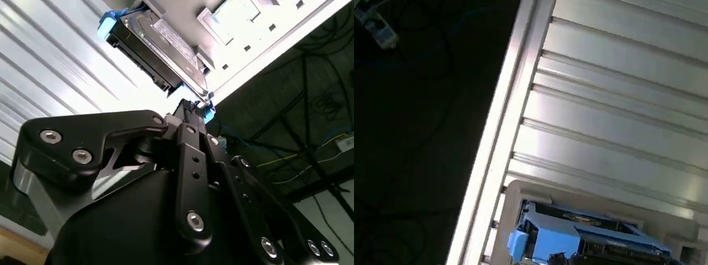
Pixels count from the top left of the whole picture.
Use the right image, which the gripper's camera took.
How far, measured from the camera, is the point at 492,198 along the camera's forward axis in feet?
1.13

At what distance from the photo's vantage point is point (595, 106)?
35.2 centimetres

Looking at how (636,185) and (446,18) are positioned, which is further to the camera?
(446,18)

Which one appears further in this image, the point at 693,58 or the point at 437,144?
the point at 437,144

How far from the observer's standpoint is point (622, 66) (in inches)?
13.99

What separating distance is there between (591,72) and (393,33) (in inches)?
41.43

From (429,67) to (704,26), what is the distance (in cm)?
101.9

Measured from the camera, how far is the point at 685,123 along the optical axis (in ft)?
1.15

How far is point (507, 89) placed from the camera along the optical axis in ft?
1.16

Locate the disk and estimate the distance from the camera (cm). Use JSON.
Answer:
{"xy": [597, 239], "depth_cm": 19.8}

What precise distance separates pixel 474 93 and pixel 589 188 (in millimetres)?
916

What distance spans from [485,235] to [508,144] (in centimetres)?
10.1

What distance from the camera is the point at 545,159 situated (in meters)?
0.35

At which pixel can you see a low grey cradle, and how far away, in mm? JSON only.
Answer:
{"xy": [594, 198], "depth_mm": 339}

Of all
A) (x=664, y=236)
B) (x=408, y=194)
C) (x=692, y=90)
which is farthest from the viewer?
(x=408, y=194)

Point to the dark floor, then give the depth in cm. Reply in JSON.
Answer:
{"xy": [384, 158], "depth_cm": 116.4}

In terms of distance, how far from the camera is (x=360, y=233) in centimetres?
114.6

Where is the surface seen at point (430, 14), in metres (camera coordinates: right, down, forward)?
(-0.369, -0.434, 1.214)

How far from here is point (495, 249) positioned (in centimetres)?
33.2

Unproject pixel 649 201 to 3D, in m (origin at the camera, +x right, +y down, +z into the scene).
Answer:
(0.131, 0.077, 0.342)
